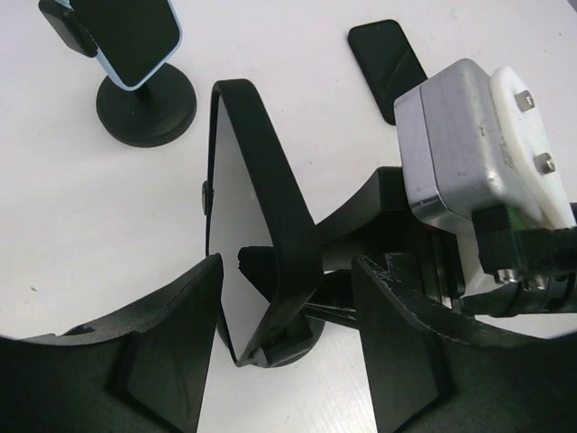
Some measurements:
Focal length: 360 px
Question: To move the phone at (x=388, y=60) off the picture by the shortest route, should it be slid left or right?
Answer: Right

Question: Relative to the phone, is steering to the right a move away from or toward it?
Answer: Toward

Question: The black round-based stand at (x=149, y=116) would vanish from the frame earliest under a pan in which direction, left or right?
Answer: Right

